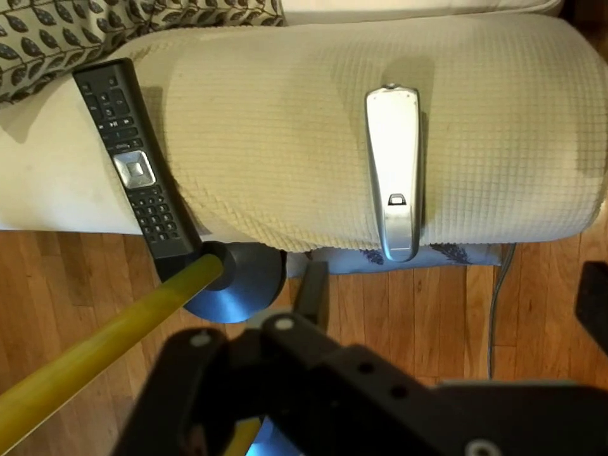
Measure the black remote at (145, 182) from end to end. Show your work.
Real size ≈ 18.7 cm
Endpoints: (100, 64), (174, 256)
Size in pixels = √((174 - 100)² + (256 - 64)²) = 206 px
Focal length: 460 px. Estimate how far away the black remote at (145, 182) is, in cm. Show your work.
Depth = focal length × real size / size in pixels = 460 × 18.7 / 206 = 41.8 cm
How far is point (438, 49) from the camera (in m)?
0.45
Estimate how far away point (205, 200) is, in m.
0.46
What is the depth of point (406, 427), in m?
0.07
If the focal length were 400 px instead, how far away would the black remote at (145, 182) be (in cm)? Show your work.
Depth = focal length × real size / size in pixels = 400 × 18.7 / 206 = 36.3 cm
